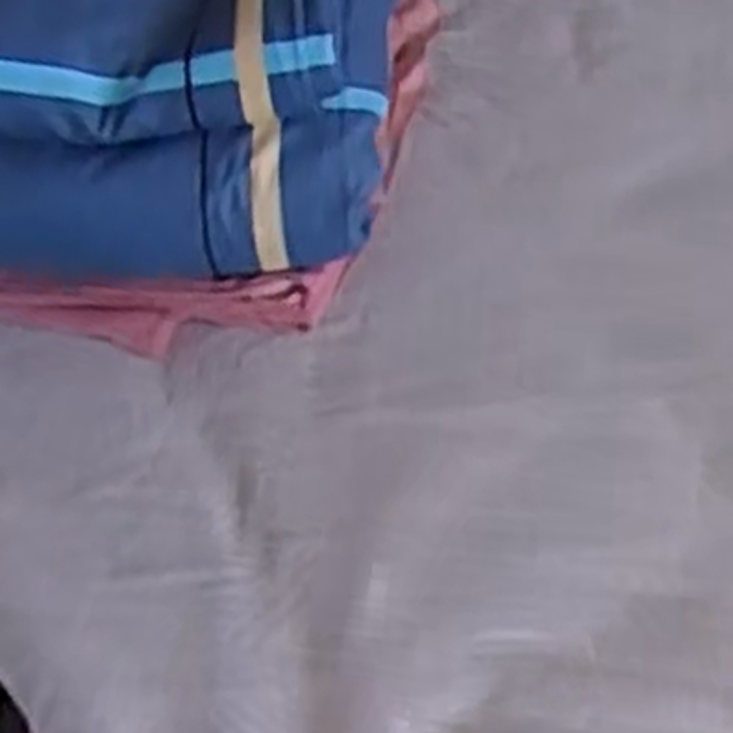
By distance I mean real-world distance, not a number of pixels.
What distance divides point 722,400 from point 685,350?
0.036 m

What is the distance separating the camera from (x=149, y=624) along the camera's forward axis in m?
0.685

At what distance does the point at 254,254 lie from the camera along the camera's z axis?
2.505ft

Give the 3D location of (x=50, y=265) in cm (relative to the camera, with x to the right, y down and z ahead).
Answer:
(-17.4, -5.7, 79.2)

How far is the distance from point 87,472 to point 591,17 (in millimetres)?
446

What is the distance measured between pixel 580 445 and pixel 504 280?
0.121 metres

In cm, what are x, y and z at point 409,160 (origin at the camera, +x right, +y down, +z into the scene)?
(2.7, -12.8, 86.7)

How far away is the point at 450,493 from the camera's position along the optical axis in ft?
2.329

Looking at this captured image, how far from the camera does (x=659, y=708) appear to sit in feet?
2.062

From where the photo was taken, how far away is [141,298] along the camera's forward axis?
2.598 feet

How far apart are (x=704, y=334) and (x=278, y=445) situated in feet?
0.762

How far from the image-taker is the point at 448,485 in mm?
713

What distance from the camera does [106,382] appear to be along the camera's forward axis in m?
0.781

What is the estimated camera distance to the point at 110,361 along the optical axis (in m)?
0.791

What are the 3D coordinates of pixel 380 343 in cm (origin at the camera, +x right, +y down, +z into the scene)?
(0.8, -1.4, 77.6)

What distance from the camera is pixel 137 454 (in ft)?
2.448

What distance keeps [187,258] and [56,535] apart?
158 mm
